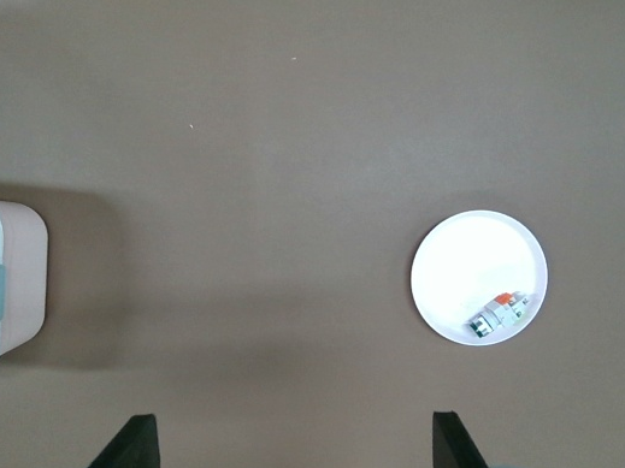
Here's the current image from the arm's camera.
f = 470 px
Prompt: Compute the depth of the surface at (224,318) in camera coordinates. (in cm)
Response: 65.7

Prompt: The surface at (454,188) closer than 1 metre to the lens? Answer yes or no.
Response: Yes

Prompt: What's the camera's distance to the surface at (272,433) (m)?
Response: 0.657

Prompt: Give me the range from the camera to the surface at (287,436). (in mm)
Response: 656

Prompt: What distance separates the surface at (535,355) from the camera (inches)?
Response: 25.0

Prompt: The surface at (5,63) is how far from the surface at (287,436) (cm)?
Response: 65.6

